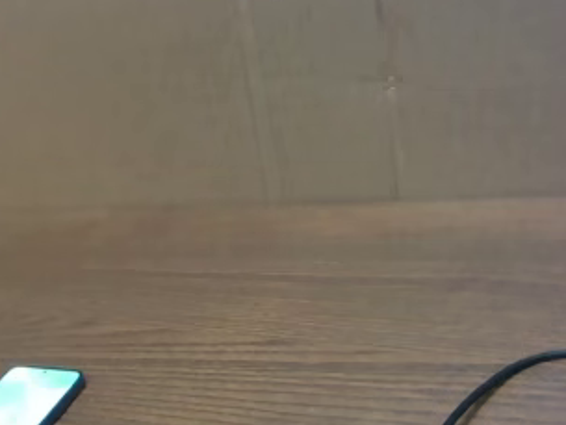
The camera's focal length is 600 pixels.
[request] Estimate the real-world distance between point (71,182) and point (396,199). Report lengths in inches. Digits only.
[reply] 17.2
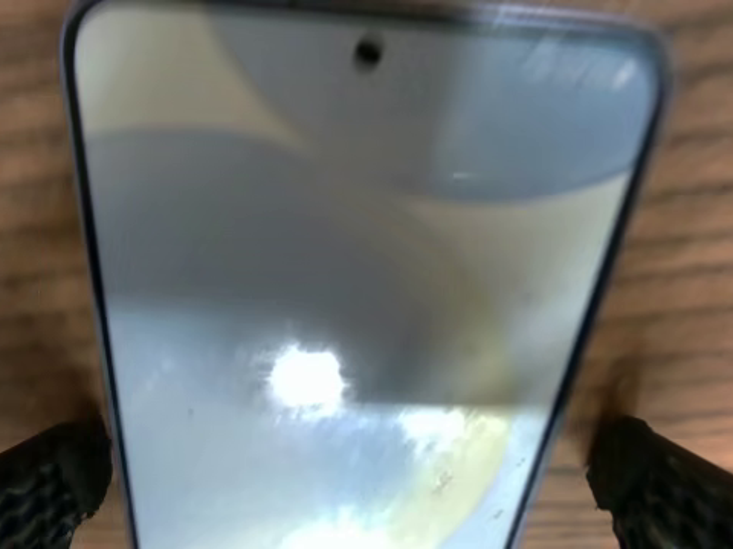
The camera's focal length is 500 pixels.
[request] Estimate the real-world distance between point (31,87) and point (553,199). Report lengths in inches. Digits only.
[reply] 3.1
